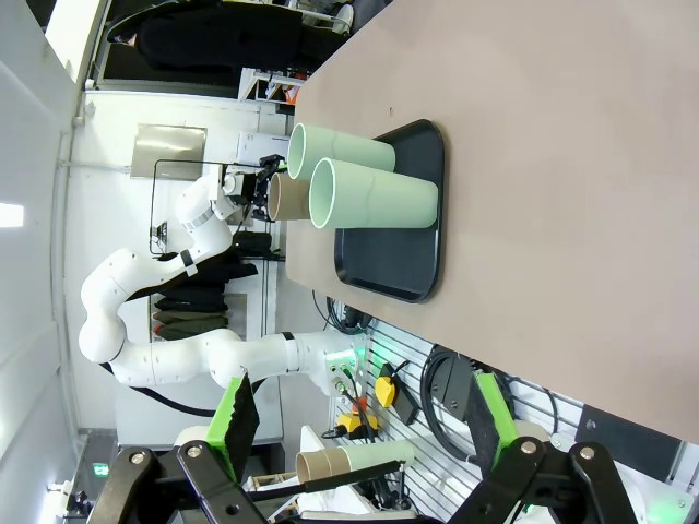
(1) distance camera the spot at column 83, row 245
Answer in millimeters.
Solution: ~3527mm
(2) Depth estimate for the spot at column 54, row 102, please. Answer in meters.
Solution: ~2.601m
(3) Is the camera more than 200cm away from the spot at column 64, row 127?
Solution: yes
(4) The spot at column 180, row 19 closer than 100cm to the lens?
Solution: no
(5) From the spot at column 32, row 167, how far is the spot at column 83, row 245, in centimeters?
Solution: ~124.1cm
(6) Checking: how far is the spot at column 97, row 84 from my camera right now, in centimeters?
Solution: ~333.4cm
